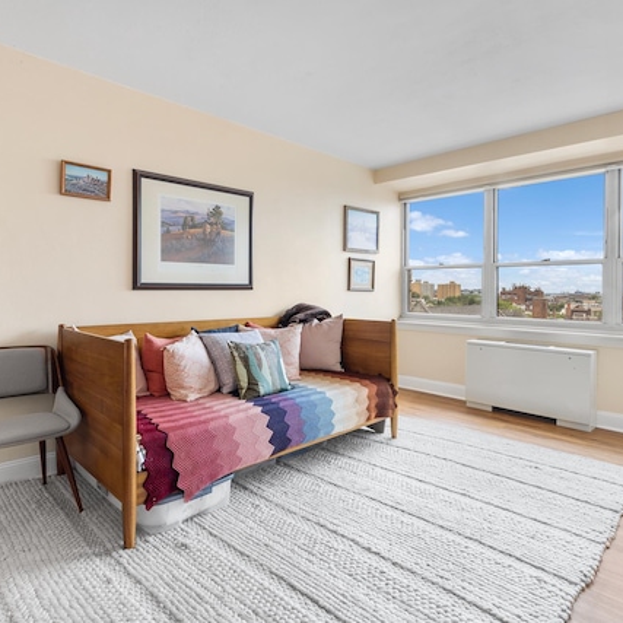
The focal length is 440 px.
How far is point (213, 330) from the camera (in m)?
3.227
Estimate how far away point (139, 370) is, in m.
2.649
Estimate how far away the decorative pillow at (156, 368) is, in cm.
265.0
